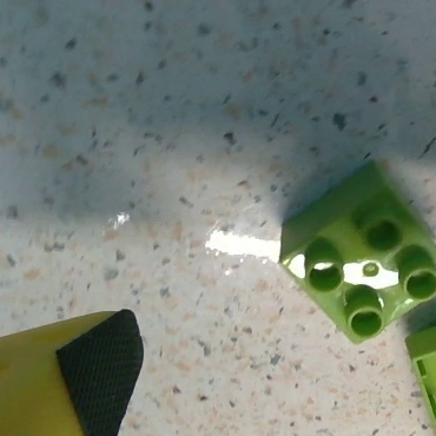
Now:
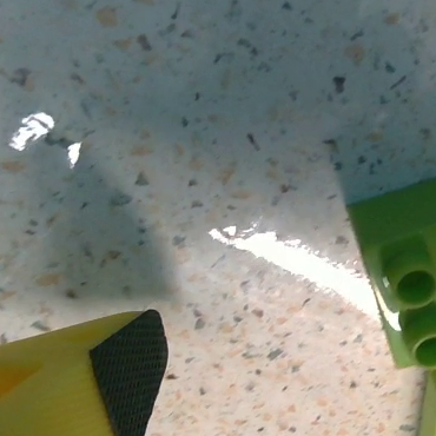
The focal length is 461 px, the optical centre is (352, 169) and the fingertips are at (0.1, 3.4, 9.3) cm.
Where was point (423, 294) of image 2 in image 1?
[335, 280]
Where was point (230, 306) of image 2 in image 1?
[224, 331]
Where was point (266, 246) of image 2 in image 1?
[231, 276]
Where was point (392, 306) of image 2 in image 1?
[318, 297]
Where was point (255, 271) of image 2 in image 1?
[230, 298]
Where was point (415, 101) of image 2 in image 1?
[295, 130]
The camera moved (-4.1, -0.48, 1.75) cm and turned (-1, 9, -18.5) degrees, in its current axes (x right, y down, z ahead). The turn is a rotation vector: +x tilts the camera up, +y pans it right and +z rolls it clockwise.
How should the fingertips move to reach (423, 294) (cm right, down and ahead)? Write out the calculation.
In image 1: (335, 280)
Lens distortion: small
Corrected for the turn = (335, 280) rotated by (1, -9, 18.5) degrees = (229, 251)
Disparity in x = 229 - 423 = -194 px
Pixels from centre = 229 - 352 = -123 px
Depth = (focal length * move right - pixels from centre * move ahead) / disparity = (461 * (-4.1) - (-123) * 1.75) / (-194) = (-1890.1 - (-215.25)) / (-194) = -1674.85 / (-194) = 8.6 cm
Right of the camera = (x - centre x) * depth / focal length = (423 - 352) * 8.6 / 461 = 1.3 cm
Down from the camera = (y - centre y) * depth / focal length = (294 - 169) * 8.6 / 461 = 2.3 cm
From the fingertips = (right, down, depth) - fingertips = (1.3, 2.3, 8.6) - (0.1, 3.4, 9.3) = (1.2, -1.1, -0.7) cm
Between the fingers? maybe
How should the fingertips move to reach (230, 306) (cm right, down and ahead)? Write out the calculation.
In image 1: (224, 331)
Lens distortion: small
Corrected for the turn = (224, 331) rotated by (1, -9, 18.5) degrees = (96, 269)
Disparity in x = 96 - 230 = -134 px
Pixels from centre = 96 - 352 = -256 px
Depth = (focal length * move right - pixels from centre * move ahead) / disparity = (461 * (-4.1) - (-256) * 1.75) / (-134) = (-1890.1 - (-448)) / (-134) = -1442.1 / (-134) = 10.8 cm
Right of the camera = (x - centre x) * depth / focal length = (230 - 352) * 10.8 / 461 = -2.9 cm
Down from the camera = (y - centre y) * depth / focal length = (306 - 169) * 10.8 / 461 = 3.2 cm
From the fingertips = (right, down, depth) - fingertips = (-2.9, 3.2, 10.8) - (0.1, 3.4, 9.3) = (-3.0, -0.2, 1.5) cm
Between the fingers? maybe
